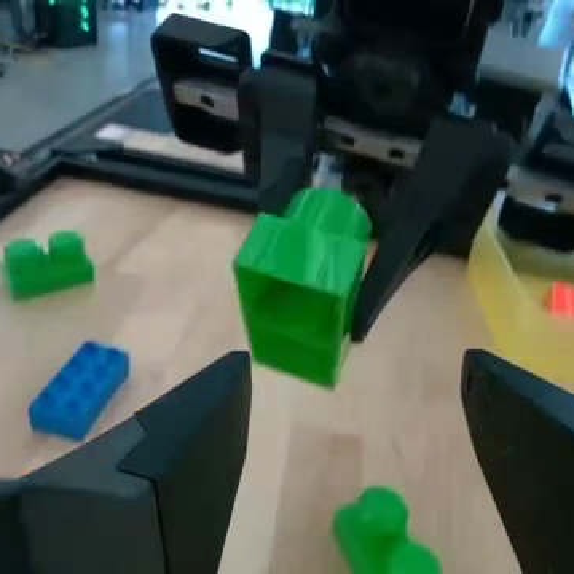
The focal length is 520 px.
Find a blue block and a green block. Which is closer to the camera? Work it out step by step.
Blue block: at (70, 401), depth ~ 30.1 cm
Green block: at (300, 257), depth ~ 13.9 cm
Depths: 13.9 < 30.1
Closer to the camera: green block
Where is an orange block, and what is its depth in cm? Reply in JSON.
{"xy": [566, 300], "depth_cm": 50.3}
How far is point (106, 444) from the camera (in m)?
0.068
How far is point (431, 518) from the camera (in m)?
0.302
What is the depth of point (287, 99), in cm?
18.2
